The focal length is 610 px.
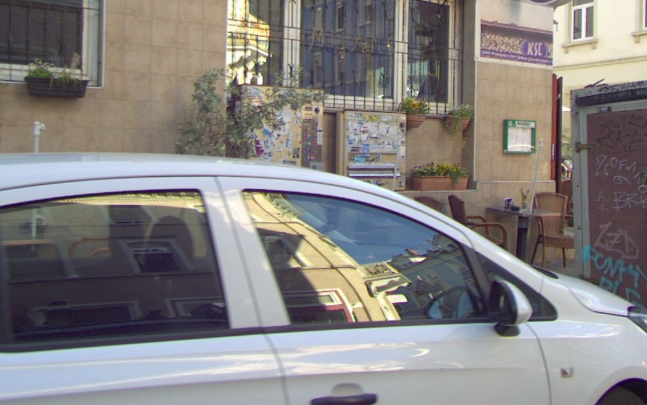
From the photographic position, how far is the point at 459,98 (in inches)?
299

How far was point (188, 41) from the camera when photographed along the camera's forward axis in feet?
18.2

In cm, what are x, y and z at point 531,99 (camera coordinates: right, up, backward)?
(276, 132, -807)

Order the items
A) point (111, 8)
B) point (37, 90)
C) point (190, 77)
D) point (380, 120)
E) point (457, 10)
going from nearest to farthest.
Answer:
point (37, 90)
point (111, 8)
point (190, 77)
point (380, 120)
point (457, 10)

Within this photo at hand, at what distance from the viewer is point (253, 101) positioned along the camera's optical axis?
5770 millimetres

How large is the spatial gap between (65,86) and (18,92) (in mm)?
376

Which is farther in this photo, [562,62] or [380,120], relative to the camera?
[562,62]

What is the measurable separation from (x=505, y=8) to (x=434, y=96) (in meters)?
1.43

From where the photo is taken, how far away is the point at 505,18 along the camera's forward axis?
7.72m

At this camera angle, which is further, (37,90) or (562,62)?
(562,62)

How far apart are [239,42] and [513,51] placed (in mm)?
6845

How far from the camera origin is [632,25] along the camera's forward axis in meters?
21.3

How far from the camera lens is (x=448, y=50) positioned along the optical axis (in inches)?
302

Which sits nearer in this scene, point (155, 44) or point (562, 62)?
point (155, 44)

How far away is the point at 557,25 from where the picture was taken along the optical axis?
23896 mm

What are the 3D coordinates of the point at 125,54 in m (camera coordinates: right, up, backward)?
(-1.76, 1.26, -5.25)

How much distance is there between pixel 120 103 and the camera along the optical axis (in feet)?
17.3

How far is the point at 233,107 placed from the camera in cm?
593

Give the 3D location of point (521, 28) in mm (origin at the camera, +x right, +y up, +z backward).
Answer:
(2572, 2179, -7859)

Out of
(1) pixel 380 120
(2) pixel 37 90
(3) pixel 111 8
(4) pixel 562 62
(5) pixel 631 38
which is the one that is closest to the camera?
(2) pixel 37 90

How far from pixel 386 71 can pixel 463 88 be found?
3.59 feet

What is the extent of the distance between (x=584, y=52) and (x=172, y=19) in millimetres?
21176

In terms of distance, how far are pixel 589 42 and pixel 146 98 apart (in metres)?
21.4
